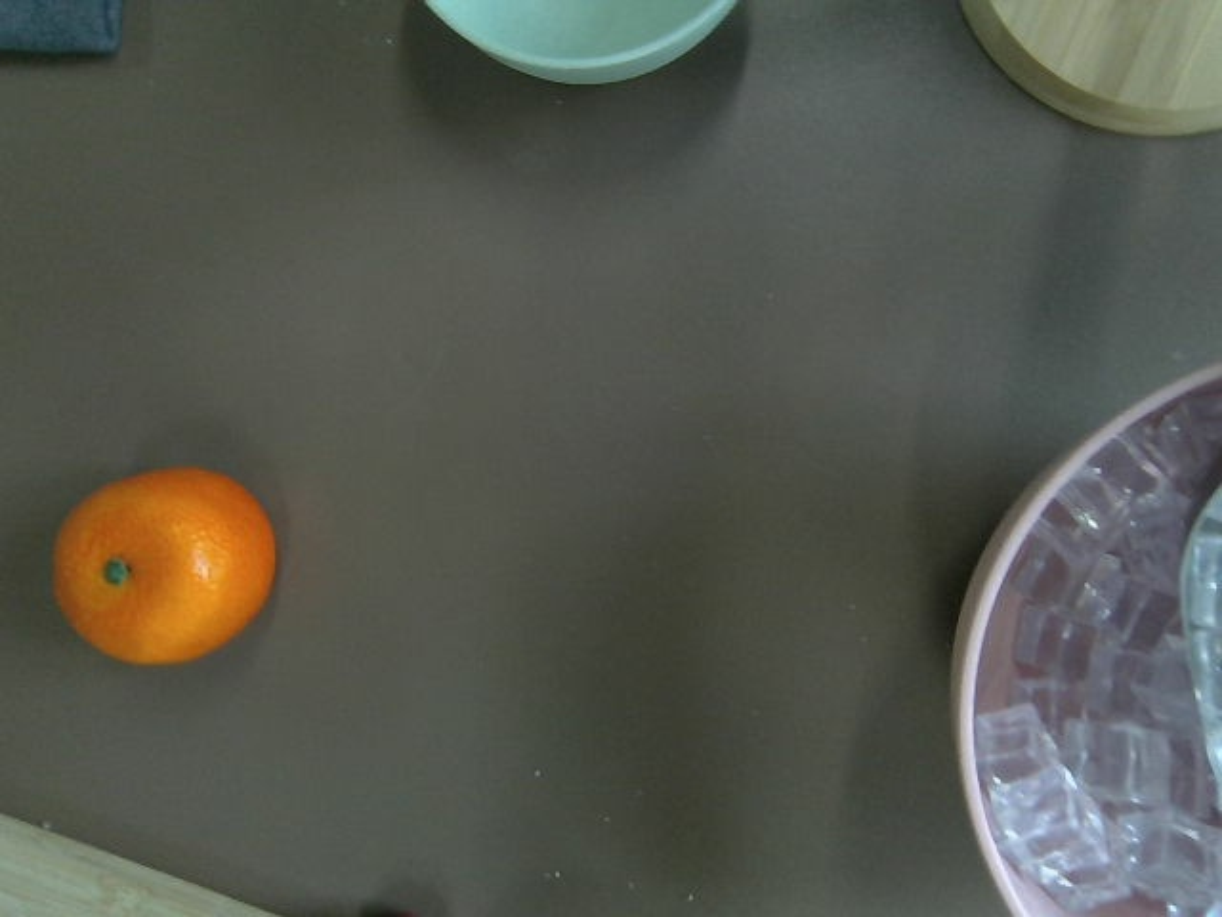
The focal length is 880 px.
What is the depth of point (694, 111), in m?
0.341
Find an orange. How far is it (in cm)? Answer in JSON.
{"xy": [167, 553], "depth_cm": 31.8}
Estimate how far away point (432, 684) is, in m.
0.353
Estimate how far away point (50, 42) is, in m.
0.370
